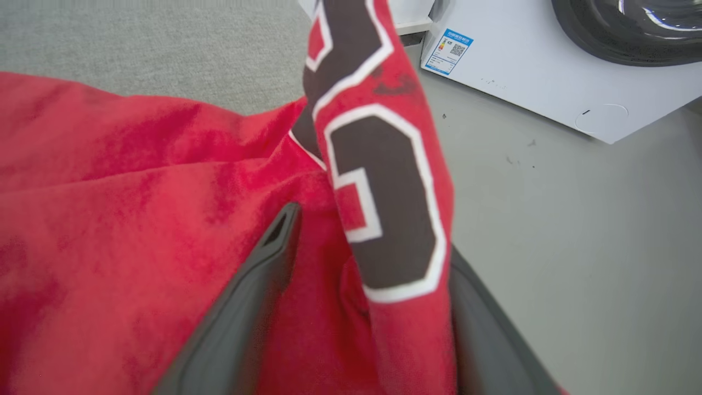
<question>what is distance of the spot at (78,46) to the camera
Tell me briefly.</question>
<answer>Relative to the camera, the spot at (78,46) sits at a depth of 13.7 centimetres.</answer>
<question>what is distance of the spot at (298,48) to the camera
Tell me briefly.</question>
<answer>Relative to the camera, the spot at (298,48) sits at a depth of 19.2 centimetres.</answer>
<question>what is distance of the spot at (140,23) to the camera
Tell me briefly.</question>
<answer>Relative to the camera, the spot at (140,23) sits at a depth of 15.7 centimetres.</answer>
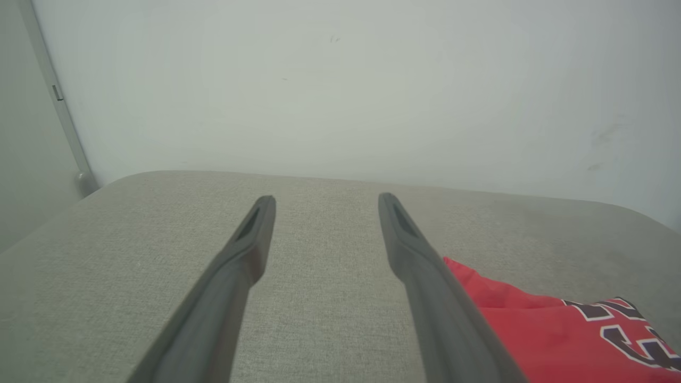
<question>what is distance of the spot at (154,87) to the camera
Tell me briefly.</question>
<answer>Relative to the camera, the spot at (154,87) sits at a depth of 62.2 centimetres.</answer>
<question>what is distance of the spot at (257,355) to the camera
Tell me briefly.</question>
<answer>Relative to the camera, the spot at (257,355) sits at a depth of 21.1 centimetres.</answer>
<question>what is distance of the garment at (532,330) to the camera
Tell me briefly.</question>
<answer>Relative to the camera, the garment at (532,330) sits at a depth of 22.1 centimetres.</answer>
